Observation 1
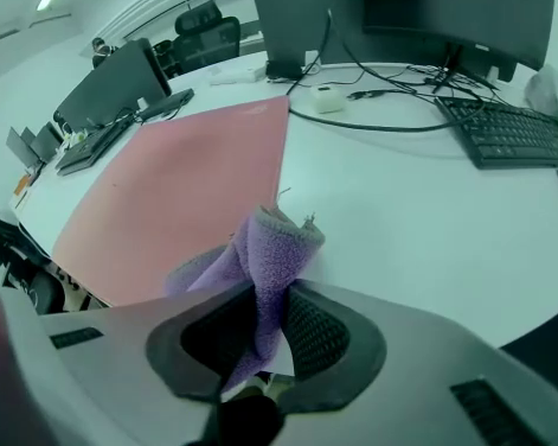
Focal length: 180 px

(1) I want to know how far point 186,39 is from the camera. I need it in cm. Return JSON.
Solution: {"value_cm": 70.3}
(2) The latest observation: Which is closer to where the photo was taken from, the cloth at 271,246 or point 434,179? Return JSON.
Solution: {"value": "cloth at 271,246"}
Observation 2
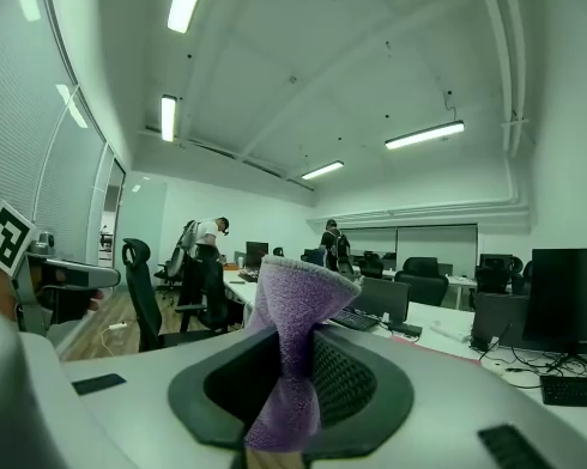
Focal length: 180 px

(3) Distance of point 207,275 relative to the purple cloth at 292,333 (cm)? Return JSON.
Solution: {"value_cm": 172.5}
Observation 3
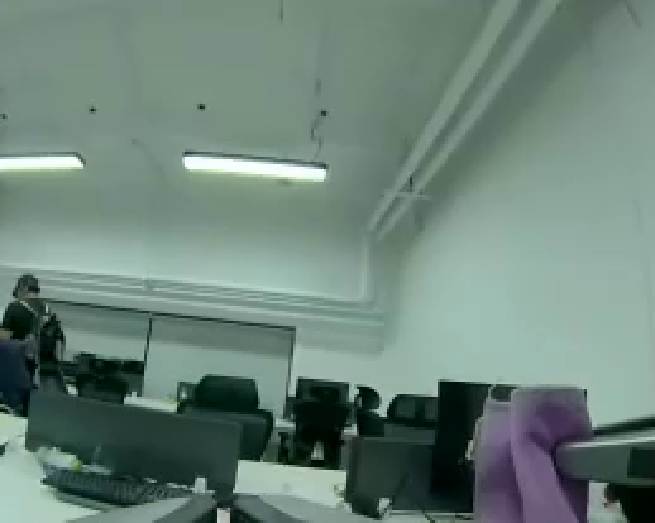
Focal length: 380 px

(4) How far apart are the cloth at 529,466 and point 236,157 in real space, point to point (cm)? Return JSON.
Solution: {"value_cm": 303.2}
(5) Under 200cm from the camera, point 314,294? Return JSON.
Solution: {"value": false}
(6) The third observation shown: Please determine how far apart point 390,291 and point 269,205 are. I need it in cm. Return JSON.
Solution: {"value_cm": 171.3}
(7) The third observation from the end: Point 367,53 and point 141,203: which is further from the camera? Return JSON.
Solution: {"value": "point 367,53"}
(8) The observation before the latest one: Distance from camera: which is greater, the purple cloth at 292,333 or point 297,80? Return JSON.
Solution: {"value": "point 297,80"}
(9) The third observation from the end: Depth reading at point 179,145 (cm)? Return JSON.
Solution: {"value_cm": 28.0}
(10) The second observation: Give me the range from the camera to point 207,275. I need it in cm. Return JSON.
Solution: {"value_cm": 158.7}
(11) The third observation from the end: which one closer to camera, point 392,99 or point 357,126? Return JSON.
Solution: {"value": "point 357,126"}
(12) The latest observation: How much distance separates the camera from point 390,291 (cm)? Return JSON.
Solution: {"value_cm": 440.3}
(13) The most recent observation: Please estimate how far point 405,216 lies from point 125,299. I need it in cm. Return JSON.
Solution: {"value_cm": 338.3}
